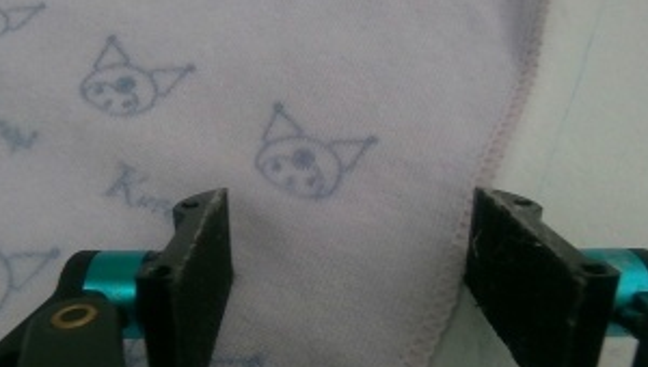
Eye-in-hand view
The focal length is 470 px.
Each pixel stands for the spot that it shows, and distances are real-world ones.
the spot at <9, 98> / the spot at <502, 255> distance: 5.1 inches
the spot at <376, 262> distance to camera: 4.2 inches
the spot at <342, 221> → the spot at <102, 309> length: 2.4 inches
how much farther the spot at <9, 98> is than the spot at <102, 309>: 2.5 inches
the spot at <480, 340> or the spot at <502, 255> nearer camera: The spot at <502, 255>
the spot at <154, 324> depth from viewpoint: 2.5 inches
dist the spot at <376, 262> to the spot at <154, 324>: 2.2 inches
